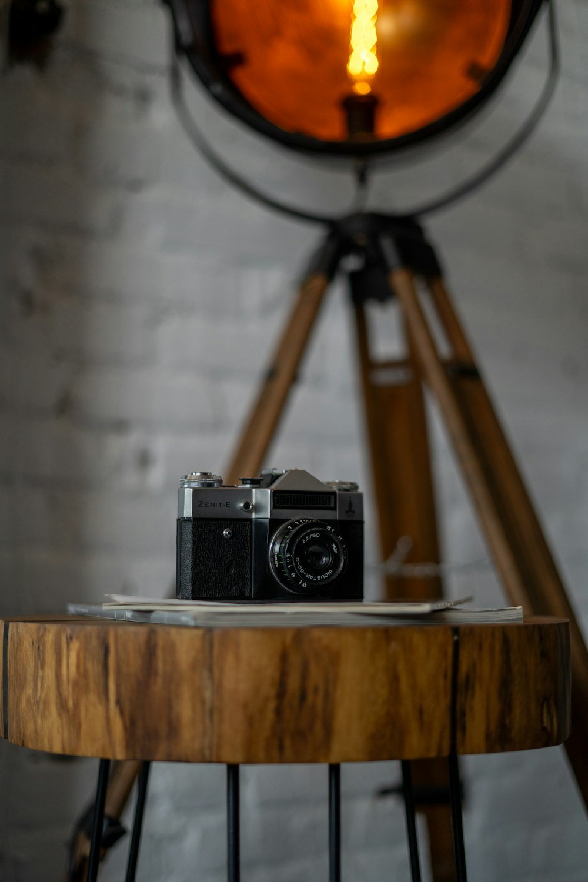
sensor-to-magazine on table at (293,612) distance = 1.01 m
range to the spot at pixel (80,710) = 1.00 m
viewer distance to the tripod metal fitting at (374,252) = 1.53 m
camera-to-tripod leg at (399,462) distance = 1.64 m
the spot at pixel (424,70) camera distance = 1.52 m
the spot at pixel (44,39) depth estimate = 1.68 m
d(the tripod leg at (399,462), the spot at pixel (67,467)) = 0.41 m
